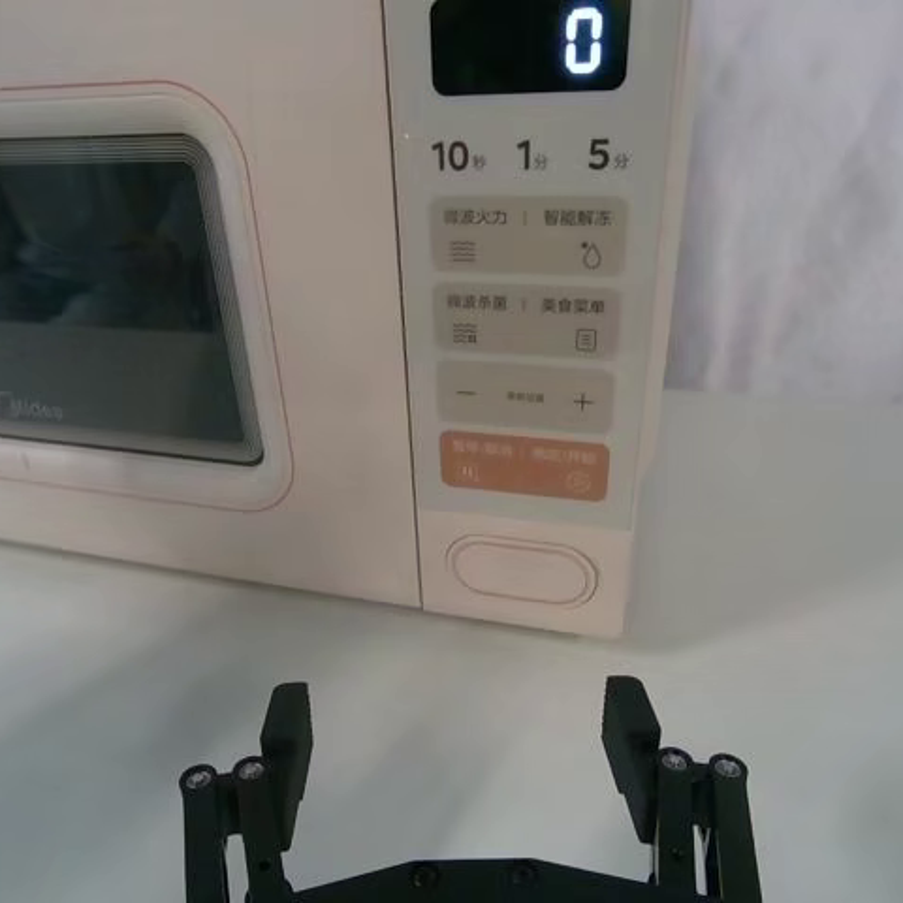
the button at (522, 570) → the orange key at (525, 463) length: 1.8 inches
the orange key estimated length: 2.3 inches
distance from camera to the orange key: 10.1 inches
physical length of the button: 2.2 inches
